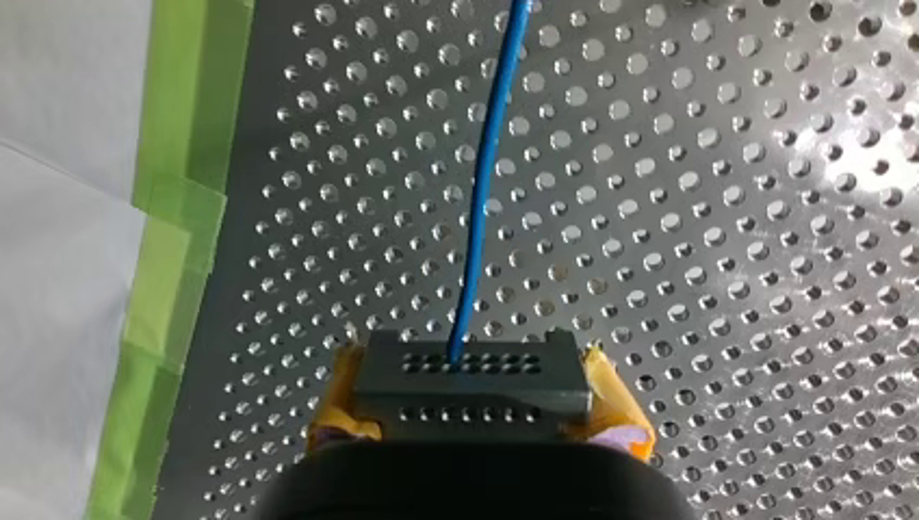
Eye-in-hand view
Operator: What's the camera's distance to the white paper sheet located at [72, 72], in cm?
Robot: I'd say 33.3 cm.
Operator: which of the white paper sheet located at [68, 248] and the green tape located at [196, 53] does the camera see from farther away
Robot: It's the white paper sheet.
